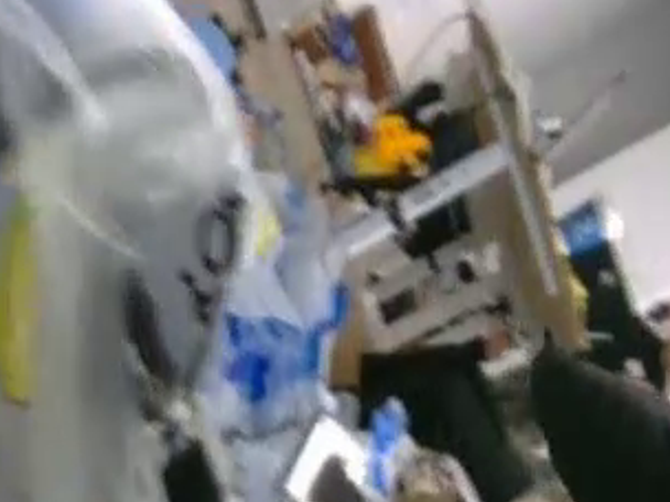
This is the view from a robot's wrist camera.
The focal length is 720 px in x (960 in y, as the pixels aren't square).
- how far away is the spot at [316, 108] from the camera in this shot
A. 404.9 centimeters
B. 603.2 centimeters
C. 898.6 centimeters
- A
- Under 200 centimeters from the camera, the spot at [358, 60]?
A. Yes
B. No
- B
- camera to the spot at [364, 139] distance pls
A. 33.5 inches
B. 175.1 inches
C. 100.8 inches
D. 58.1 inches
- B
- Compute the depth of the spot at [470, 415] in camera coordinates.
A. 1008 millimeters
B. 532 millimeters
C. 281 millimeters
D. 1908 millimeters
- D
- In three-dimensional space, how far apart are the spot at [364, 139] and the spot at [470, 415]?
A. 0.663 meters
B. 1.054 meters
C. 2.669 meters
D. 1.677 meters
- C
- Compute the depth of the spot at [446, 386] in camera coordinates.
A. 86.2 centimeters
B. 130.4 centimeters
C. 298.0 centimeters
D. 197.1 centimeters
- D
